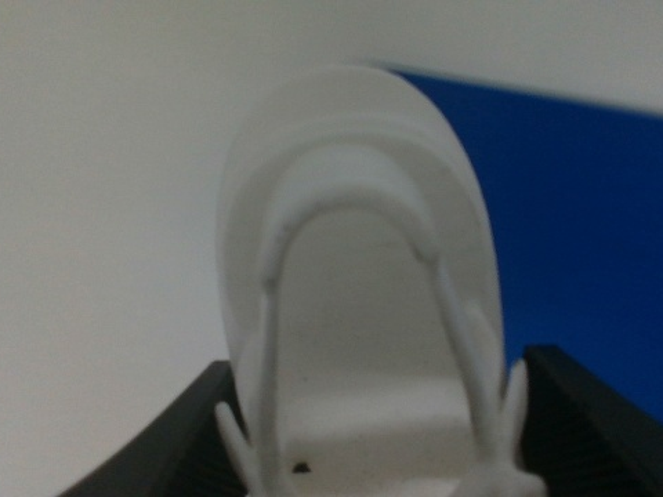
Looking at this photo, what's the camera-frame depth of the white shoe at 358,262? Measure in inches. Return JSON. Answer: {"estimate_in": 4.8}
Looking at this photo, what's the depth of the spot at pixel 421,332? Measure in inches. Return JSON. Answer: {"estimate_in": 4.2}
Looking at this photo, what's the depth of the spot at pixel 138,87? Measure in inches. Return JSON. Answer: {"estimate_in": 7.3}
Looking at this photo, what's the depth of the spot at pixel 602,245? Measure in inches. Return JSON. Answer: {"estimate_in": 7.2}
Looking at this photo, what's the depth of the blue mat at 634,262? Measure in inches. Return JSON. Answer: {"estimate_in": 7.2}
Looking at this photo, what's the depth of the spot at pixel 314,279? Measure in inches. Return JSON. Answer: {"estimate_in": 4.9}
